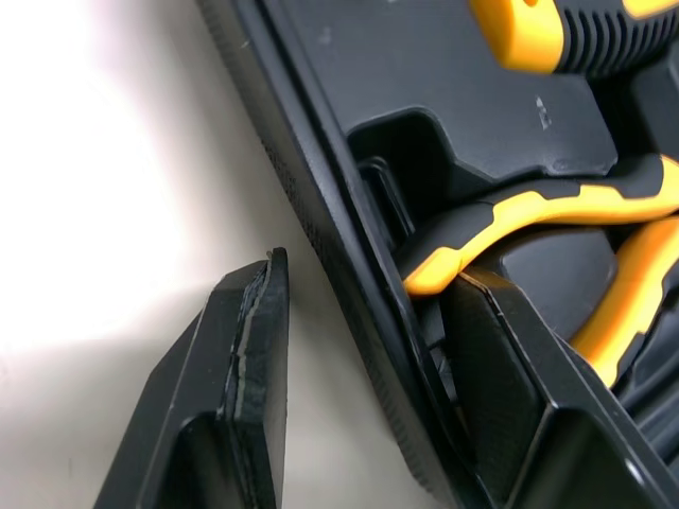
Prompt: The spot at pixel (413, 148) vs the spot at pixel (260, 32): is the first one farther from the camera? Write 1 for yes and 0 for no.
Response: 1

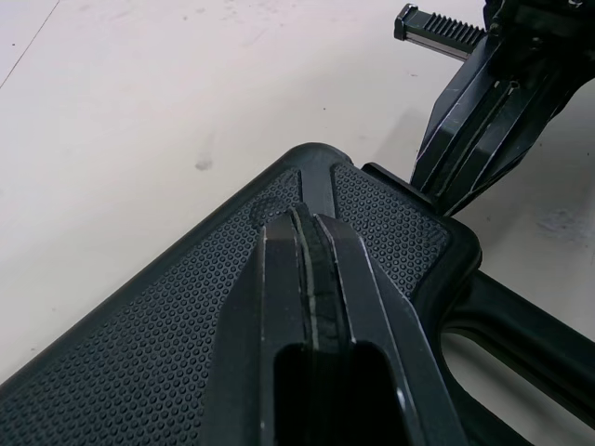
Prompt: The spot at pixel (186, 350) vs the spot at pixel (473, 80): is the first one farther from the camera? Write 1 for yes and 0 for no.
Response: 0

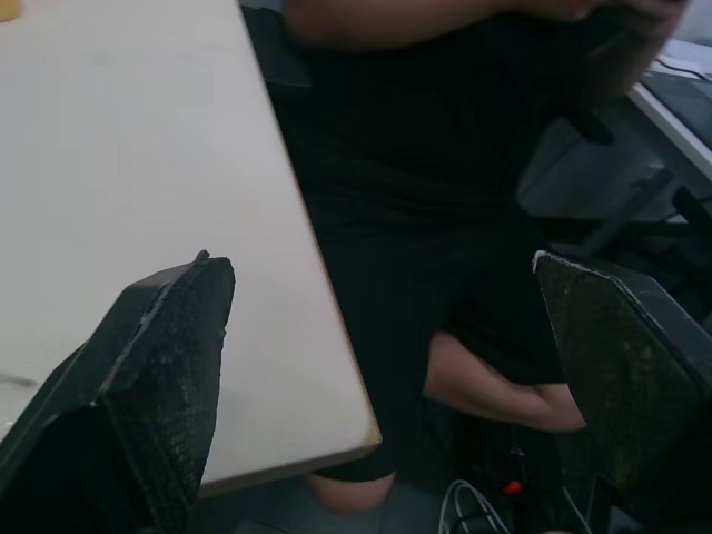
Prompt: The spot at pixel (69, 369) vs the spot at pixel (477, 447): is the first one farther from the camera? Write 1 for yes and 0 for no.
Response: 0

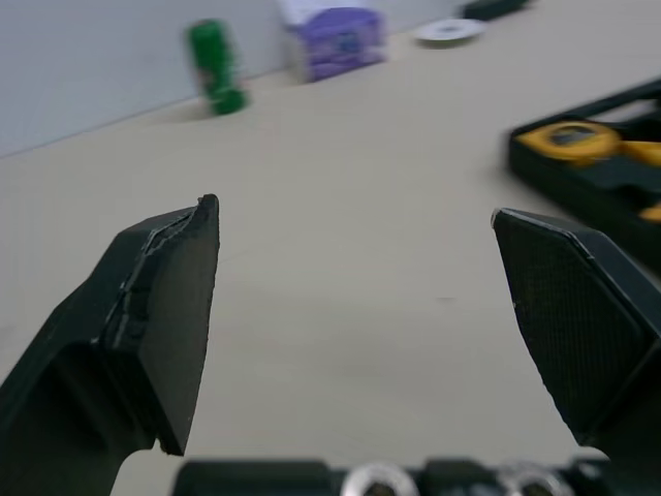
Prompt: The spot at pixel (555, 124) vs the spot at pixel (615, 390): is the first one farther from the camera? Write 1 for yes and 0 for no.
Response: 1

